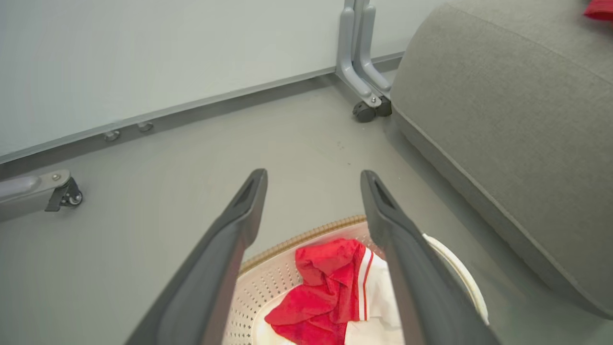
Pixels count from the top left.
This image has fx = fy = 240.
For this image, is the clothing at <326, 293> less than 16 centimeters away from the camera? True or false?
false

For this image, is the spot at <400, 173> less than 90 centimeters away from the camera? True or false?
true

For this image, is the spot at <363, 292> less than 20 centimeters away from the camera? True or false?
false

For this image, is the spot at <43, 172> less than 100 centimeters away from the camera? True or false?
true

